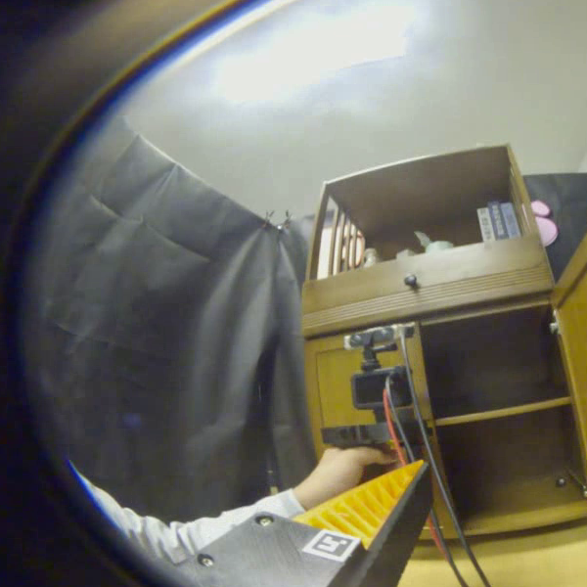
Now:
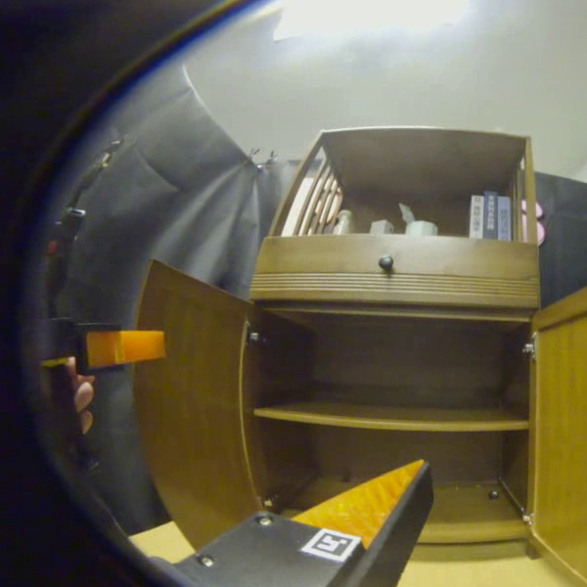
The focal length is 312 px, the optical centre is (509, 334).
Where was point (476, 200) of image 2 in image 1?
[482, 212]
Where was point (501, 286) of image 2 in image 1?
[516, 277]
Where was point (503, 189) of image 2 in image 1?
[503, 197]
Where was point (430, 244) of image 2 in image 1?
[446, 256]
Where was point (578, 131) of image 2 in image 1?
[563, 127]
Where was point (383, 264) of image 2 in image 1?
[408, 282]
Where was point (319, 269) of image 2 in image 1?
[355, 299]
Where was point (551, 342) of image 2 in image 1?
[567, 316]
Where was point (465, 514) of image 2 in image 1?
[538, 501]
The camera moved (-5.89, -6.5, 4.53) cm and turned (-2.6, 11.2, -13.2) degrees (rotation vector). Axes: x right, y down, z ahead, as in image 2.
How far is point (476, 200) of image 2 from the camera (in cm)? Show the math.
Same point in image 1: (482, 212)
Lens distortion: too large to triangulate
Depth ~ 81.8 cm
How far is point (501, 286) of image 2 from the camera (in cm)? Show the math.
Same point in image 1: (516, 277)
Lens distortion: too large to triangulate
Depth ~ 56.1 cm
